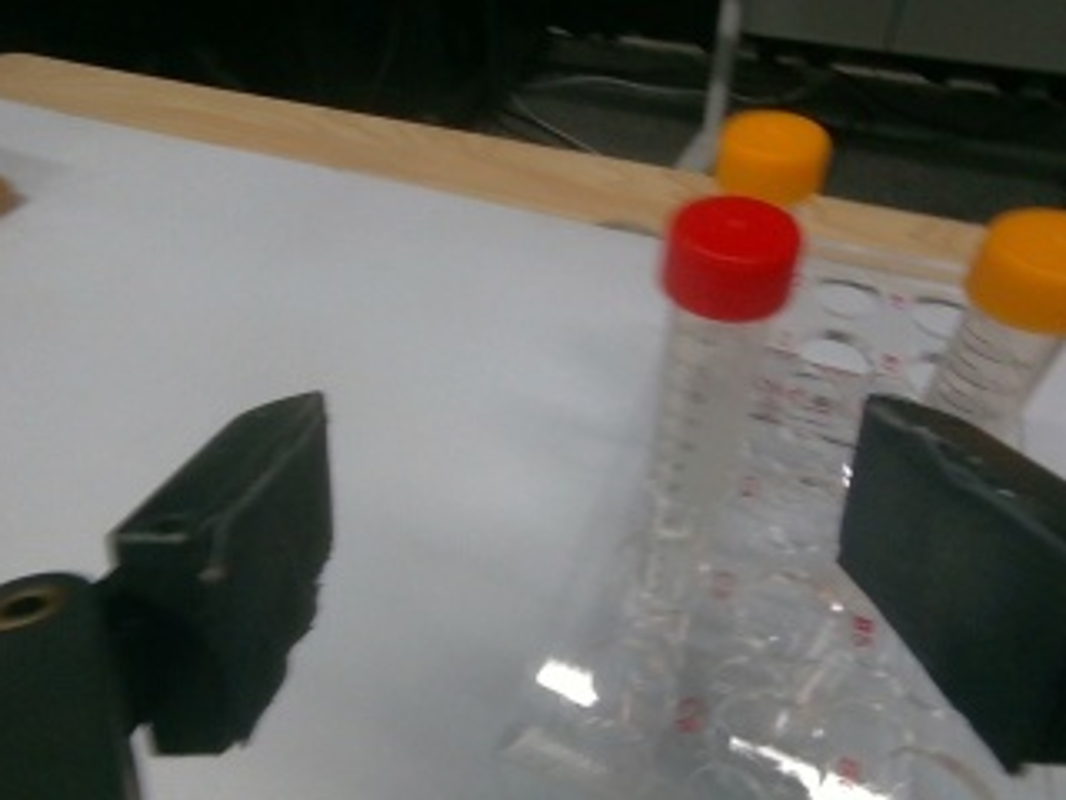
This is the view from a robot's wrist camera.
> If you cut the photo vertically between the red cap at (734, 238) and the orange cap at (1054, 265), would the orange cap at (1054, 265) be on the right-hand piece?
yes
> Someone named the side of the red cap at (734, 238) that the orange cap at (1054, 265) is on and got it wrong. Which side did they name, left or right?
left
